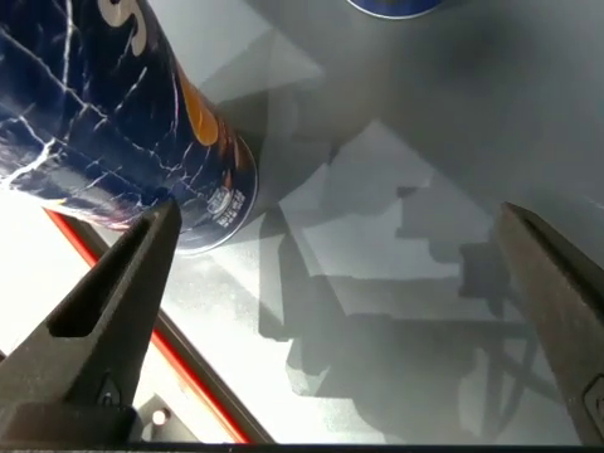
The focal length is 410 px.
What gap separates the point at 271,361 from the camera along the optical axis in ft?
0.63

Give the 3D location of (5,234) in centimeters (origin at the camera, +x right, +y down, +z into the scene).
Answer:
(-15.9, 0.4, 22.4)

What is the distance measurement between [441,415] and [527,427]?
39mm

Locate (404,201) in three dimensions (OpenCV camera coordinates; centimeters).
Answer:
(5.0, -1.2, 20.0)

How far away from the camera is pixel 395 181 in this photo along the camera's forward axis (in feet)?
0.66

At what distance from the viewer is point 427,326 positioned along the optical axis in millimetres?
189

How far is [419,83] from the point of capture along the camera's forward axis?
210 millimetres

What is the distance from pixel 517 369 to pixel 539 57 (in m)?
0.16

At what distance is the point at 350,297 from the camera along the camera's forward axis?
0.19m

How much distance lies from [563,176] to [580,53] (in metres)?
0.07

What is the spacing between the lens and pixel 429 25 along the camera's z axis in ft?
0.71

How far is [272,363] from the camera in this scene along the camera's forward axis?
191 millimetres

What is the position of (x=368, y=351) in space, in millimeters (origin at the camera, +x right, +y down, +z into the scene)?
(31, 58, 189)

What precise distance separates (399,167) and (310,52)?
3.07 inches

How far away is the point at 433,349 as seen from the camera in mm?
187

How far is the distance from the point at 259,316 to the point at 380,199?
81 millimetres

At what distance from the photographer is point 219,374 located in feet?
0.63

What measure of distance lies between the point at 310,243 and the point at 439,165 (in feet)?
0.25
